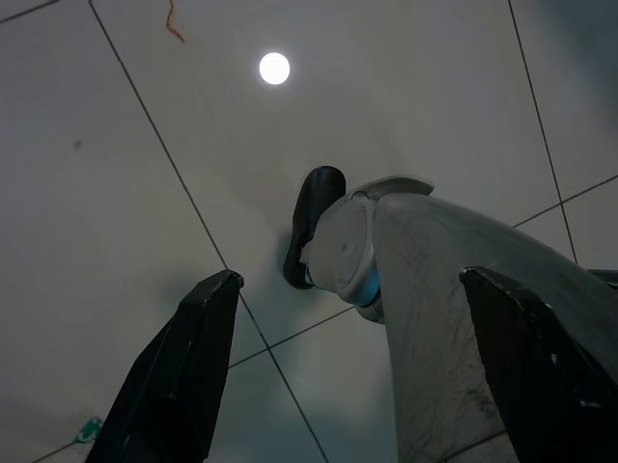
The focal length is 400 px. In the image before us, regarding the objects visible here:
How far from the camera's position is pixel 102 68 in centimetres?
54.4

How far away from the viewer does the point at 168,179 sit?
575mm

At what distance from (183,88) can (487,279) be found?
1.854 feet

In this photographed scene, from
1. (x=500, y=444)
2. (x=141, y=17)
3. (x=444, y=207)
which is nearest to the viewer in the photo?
(x=500, y=444)

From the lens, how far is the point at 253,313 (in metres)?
0.622

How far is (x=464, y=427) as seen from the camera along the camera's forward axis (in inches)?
3.88

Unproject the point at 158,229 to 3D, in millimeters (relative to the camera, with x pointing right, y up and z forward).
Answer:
(-226, 2, 579)

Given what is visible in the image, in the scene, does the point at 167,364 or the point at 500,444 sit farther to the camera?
the point at 500,444

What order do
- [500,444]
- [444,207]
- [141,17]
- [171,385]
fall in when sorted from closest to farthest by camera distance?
[171,385]
[500,444]
[444,207]
[141,17]

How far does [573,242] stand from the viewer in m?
0.728

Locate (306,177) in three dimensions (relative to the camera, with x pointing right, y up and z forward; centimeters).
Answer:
(-0.9, 8.3, 61.1)

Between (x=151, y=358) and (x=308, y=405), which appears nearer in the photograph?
(x=151, y=358)

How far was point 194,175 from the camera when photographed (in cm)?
58.0

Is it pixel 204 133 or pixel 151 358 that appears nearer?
pixel 151 358

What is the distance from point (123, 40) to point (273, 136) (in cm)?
24.4

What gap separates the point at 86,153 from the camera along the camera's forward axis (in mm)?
551

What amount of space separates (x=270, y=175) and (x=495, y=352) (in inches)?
20.93

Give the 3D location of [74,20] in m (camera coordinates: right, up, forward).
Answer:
(-0.322, 0.286, 0.531)

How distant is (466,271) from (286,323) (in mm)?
550

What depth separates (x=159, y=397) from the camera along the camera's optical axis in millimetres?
67

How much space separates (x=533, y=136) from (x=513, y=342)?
2.349ft

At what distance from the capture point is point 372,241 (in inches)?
9.39

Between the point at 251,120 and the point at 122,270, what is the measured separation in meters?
0.293
